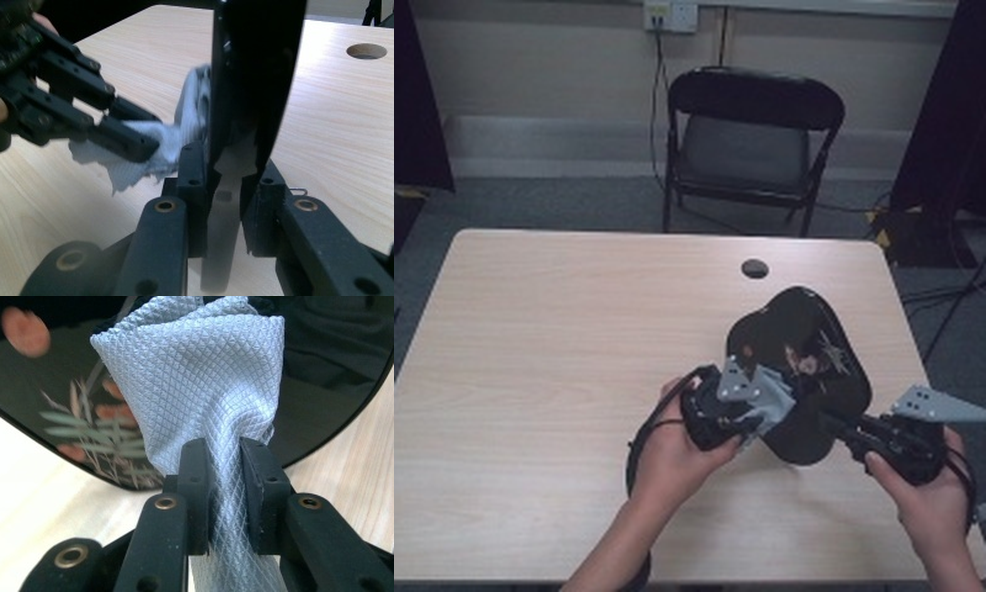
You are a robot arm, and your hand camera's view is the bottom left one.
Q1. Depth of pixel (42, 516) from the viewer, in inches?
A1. 6.9 inches

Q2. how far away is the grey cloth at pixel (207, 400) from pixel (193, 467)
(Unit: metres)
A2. 0.027 metres

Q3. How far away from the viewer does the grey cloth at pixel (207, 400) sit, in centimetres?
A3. 9.4 centimetres

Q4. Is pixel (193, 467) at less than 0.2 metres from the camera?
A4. Yes

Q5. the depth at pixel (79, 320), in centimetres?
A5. 9.6 centimetres

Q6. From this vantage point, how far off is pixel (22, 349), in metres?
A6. 0.102 metres

